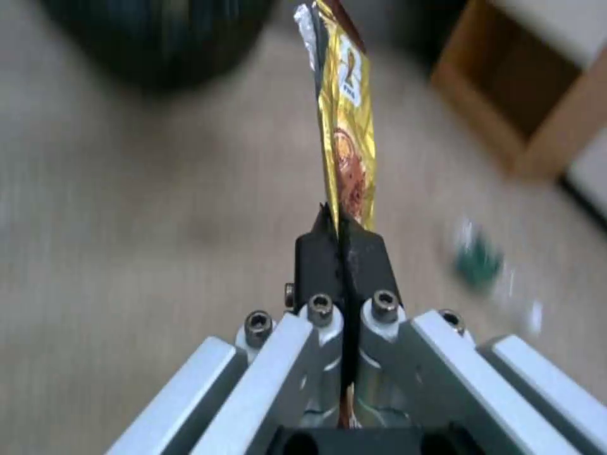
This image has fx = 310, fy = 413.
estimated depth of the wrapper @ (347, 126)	13.8 centimeters
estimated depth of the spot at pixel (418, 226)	52.2 centimeters
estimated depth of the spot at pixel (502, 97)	104.3 centimeters
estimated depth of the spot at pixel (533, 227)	68.9 centimeters
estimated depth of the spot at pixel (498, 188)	73.2 centimeters
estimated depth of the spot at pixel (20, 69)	37.9 centimeters
